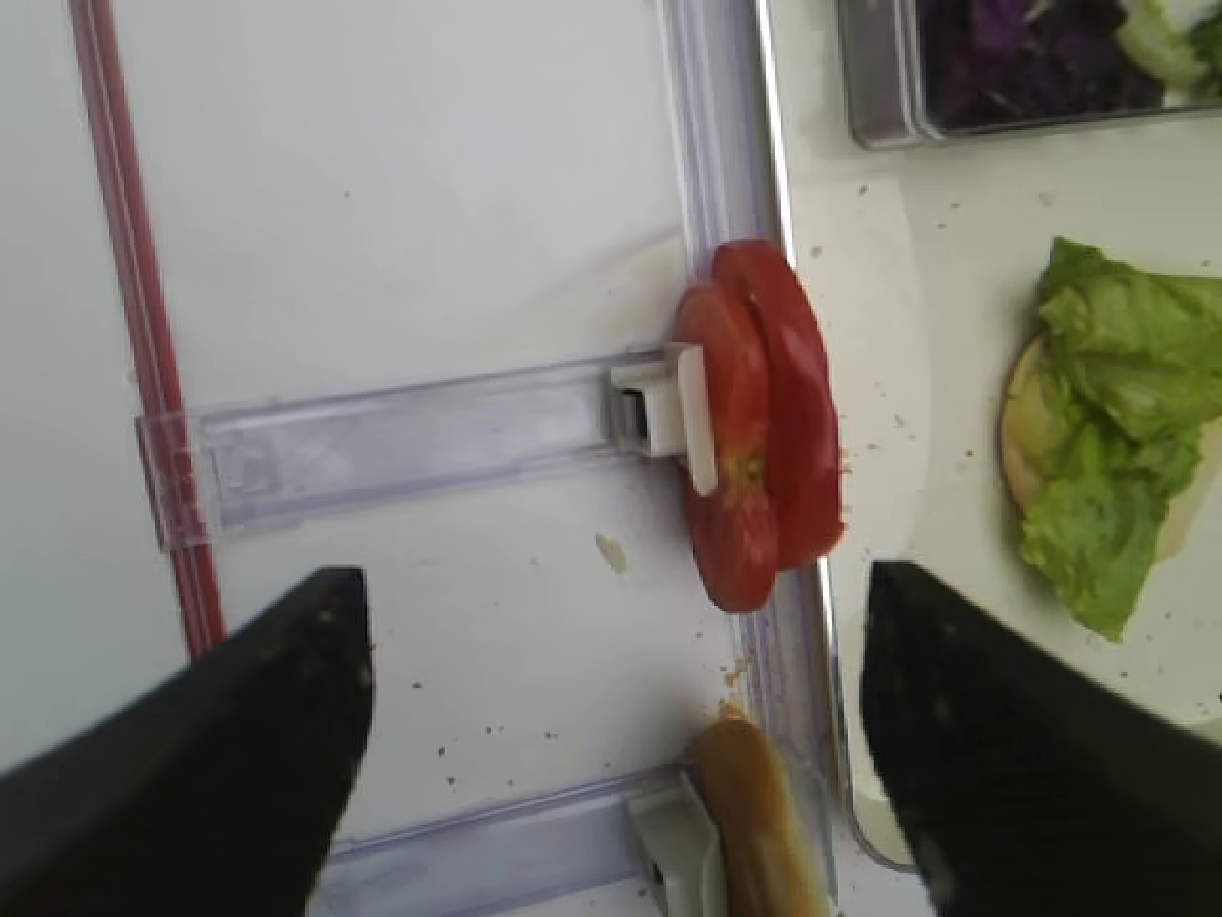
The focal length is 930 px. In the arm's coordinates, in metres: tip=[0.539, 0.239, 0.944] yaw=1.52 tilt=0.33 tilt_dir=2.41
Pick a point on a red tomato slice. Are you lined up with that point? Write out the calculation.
Red tomato slice: at (753, 268)
Going straight down, the gripper lands at: (492, 441)
Error right in the image ≈ 0.066 m
Error up in the image ≈ 0.050 m
Image right, in the arm's axes = (cos(yaw), sin(yaw)) = (cos(1.52), sin(1.52)) = (0.051, 0.999)
Image up, in the arm's axes = (-sin(yaw), cos(yaw)) = (-0.999, 0.051)
Move = error right × image right + error up × image up = 0.066 × (0.051, 0.999) + 0.050 × (-0.999, 0.051) = (-0.047, 0.068) m
Target = tip + move = (0.539, 0.239) + (-0.047, 0.068) = (0.492, 0.307) m
Distance to move = √((-0.047)² + 0.068²) = 0.083 m
Lined up (within 0.02 m)? 0.083 ≥ 0.02, so no
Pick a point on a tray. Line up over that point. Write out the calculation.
Tray: at (919, 247)
Going straight down, the gripper lands at: (492, 441)
Error right in the image ≈ 0.140 m
Error up in the image ≈ 0.059 m
Image right, in the arm's axes = (cos(yaw), sin(yaw)) = (cos(1.52), sin(1.52)) = (0.051, 0.999)
Image up, in the arm's axes = (-sin(yaw), cos(yaw)) = (-0.999, 0.051)
Move = error right × image right + error up × image up = 0.140 × (0.051, 0.999) + 0.059 × (-0.999, 0.051) = (-0.052, 0.143) m
Target = tip + move = (0.539, 0.239) + (-0.052, 0.143) = (0.487, 0.382) m
Distance to move = √((-0.052)² + 0.143²) = 0.152 m
Lined up before the move (within 0.02 m)? 0.152 ≥ 0.02, so no
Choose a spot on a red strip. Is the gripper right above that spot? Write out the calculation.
Red strip: at (155, 362)
Going straight down, the gripper lands at: (492, 441)
Error right in the image ≈ -0.093 m
Error up in the image ≈ 0.026 m
Image right, in the arm's axes = (cos(yaw), sin(yaw)) = (cos(1.52), sin(1.52)) = (0.051, 0.999)
Image up, in the arm's axes = (-sin(yaw), cos(yaw)) = (-0.999, 0.051)
Move = error right × image right + error up × image up = -0.093 × (0.051, 0.999) + 0.026 × (-0.999, 0.051) = (-0.031, -0.092) m
Target = tip + move = (0.539, 0.239) + (-0.031, -0.092) = (0.508, 0.147) m
Distance to move = √((-0.031)² + (-0.092)²) = 0.097 m
Lined up (within 0.02 m)? 0.097 ≥ 0.02, so no
